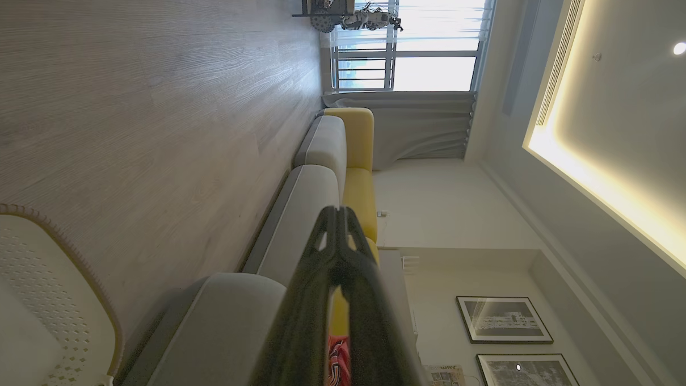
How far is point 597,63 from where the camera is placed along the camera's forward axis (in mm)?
2459

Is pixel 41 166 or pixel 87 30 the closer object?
pixel 41 166

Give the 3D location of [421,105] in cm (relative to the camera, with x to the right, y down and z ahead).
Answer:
(108.5, -122.8, 381.0)

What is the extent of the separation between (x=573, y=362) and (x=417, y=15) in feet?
12.35

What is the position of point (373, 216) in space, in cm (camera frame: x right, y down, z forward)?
(26.1, 20.2, 242.5)

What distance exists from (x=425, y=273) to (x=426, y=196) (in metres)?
0.98

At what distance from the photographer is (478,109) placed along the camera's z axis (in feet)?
12.45

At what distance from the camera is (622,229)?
2.09 metres

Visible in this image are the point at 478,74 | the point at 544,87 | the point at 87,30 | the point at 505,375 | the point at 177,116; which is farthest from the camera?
the point at 478,74

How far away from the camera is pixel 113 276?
560 millimetres

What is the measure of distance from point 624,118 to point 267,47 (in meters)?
2.91

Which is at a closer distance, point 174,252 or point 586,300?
point 174,252

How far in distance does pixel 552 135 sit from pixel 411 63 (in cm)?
195.4

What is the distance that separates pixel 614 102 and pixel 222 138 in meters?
3.18

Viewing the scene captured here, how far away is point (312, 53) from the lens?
294.6 cm

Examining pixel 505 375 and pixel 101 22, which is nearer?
pixel 101 22

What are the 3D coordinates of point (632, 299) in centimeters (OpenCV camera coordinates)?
(215.0, 79.6, 197.5)

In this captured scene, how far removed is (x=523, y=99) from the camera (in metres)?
3.27

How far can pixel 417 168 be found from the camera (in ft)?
12.99

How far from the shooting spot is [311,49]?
2.80m

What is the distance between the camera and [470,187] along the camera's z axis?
138.48 inches

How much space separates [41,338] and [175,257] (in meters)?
0.40

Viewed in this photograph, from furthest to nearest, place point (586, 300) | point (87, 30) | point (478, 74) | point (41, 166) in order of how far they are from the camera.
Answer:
point (478, 74), point (586, 300), point (87, 30), point (41, 166)
